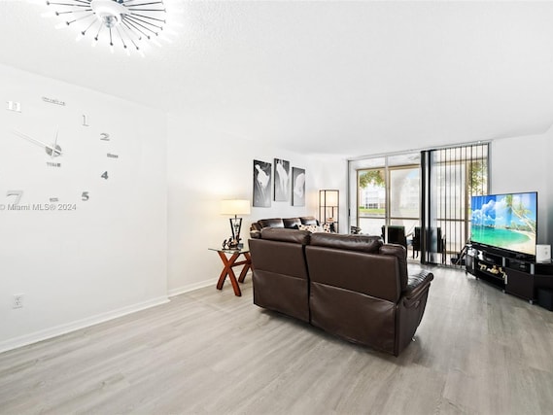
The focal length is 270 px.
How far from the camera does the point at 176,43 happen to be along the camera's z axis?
6.50 feet

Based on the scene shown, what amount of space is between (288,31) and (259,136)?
9.46ft

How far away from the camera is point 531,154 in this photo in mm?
4723

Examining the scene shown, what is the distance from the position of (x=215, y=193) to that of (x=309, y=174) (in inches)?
126

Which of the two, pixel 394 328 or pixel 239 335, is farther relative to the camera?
pixel 239 335

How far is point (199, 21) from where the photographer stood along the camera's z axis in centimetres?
175

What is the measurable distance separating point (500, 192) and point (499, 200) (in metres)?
0.93

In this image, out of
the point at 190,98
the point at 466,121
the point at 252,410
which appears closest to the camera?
the point at 252,410

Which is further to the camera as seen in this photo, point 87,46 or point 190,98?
point 190,98

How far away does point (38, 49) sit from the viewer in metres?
2.03

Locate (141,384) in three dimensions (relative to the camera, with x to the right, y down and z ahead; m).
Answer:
(-0.96, 1.26, 1.84)

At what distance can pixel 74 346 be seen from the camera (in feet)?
7.56

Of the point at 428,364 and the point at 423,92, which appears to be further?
the point at 423,92

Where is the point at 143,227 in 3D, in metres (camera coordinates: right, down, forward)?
(-1.66, 0.25, 3.23)

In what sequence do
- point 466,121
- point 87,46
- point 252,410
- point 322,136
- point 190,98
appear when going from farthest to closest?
point 322,136 > point 466,121 > point 190,98 > point 87,46 > point 252,410

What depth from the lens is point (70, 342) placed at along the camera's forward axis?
2.37 meters

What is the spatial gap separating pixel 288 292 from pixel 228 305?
0.95m

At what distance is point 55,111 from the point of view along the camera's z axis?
2533mm

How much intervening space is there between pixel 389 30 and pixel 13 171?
10.9ft

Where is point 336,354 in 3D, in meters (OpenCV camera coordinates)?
(0.51, 1.25, 2.29)

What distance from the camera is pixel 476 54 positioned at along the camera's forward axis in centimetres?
220

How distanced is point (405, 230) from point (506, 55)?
14.4 feet

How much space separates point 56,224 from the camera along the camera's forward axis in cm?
253
